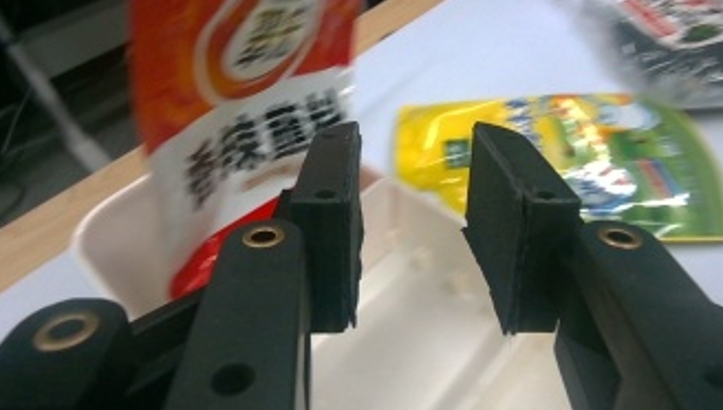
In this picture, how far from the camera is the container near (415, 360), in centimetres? 24.3 cm
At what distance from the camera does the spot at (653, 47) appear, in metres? 0.372 m
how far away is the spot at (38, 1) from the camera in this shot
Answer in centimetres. 137.6 cm
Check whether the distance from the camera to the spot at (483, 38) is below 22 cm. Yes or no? no
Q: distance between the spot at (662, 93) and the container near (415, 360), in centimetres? 27.2 cm
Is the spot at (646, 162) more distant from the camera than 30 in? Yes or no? no
